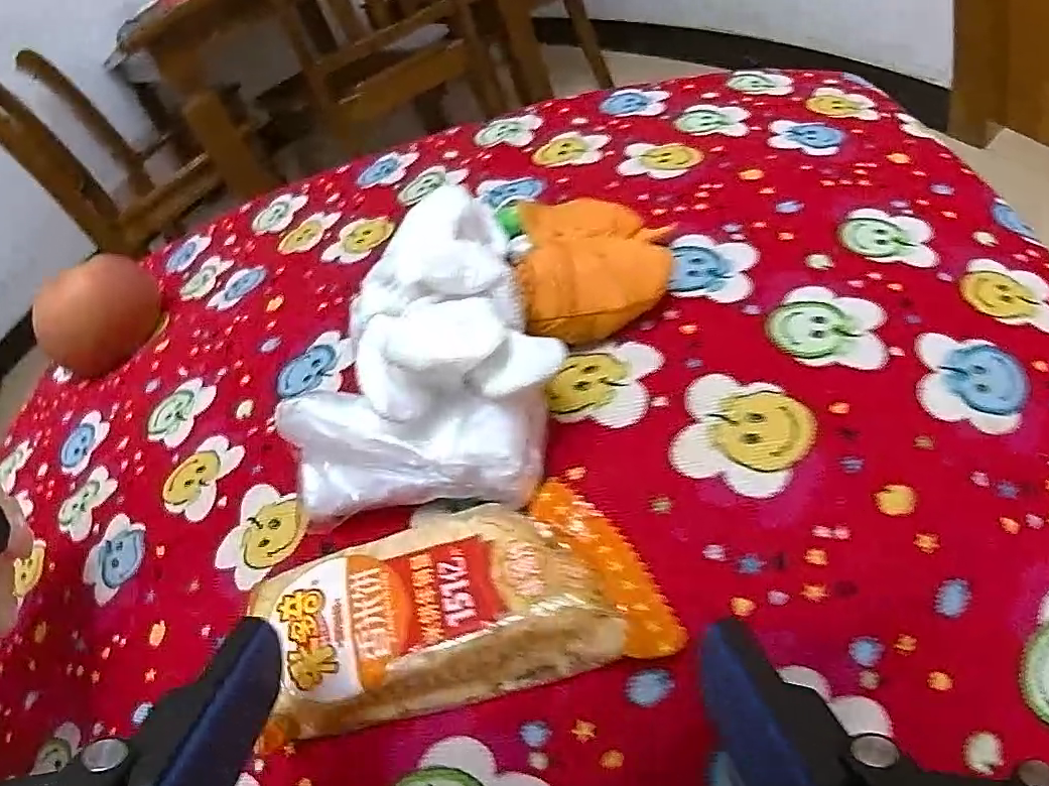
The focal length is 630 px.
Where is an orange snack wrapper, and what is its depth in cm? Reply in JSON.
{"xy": [461, 615], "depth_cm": 12.6}
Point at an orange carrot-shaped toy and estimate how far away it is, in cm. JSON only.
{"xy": [585, 266], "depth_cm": 18.1}
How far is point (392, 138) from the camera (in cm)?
179.9
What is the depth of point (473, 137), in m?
0.318
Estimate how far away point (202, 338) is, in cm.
27.9
